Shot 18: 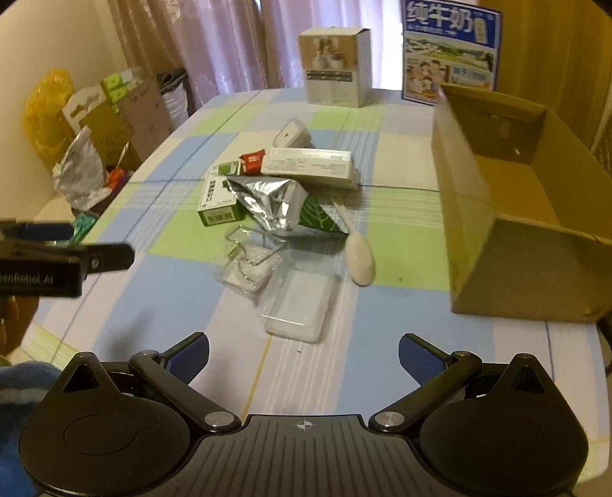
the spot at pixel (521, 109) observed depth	33.9 cm
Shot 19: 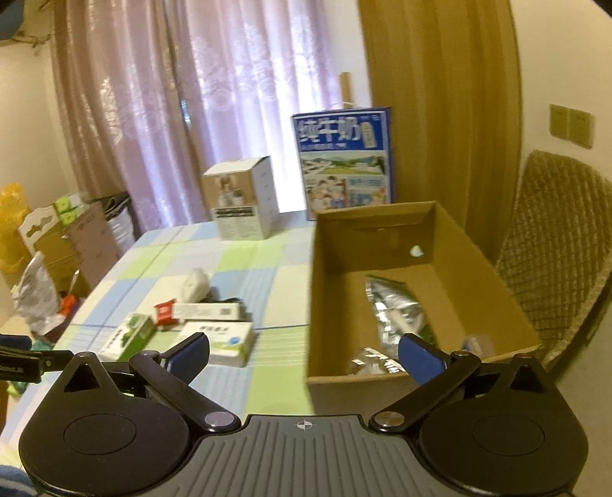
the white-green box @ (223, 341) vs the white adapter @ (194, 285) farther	the white adapter
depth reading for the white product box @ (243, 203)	65.6 cm
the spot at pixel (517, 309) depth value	22.3 cm
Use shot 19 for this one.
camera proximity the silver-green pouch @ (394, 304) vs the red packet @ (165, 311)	the silver-green pouch
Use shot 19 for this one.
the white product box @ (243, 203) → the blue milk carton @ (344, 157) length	25.1 cm
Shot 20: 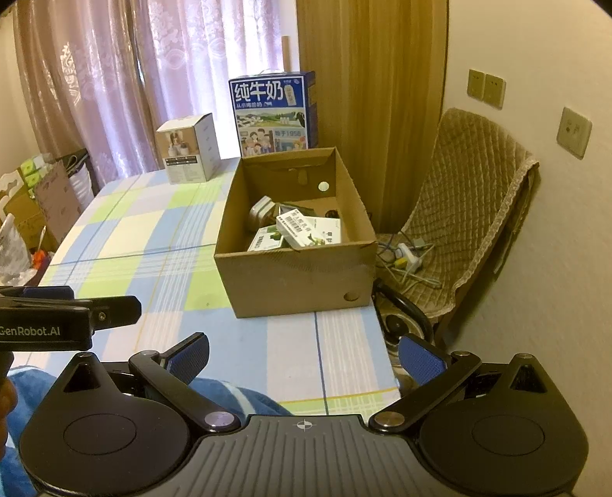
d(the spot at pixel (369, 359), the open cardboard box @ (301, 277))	14.5 cm
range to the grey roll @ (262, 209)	56.1 cm
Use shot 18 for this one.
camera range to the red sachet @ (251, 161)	44.8 cm
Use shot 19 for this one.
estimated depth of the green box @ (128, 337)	40.7 cm
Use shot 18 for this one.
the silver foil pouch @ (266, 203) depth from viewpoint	35.6 cm
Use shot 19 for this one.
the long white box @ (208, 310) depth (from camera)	43.5 cm
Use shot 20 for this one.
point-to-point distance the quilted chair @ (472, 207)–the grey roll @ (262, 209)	56.3 cm
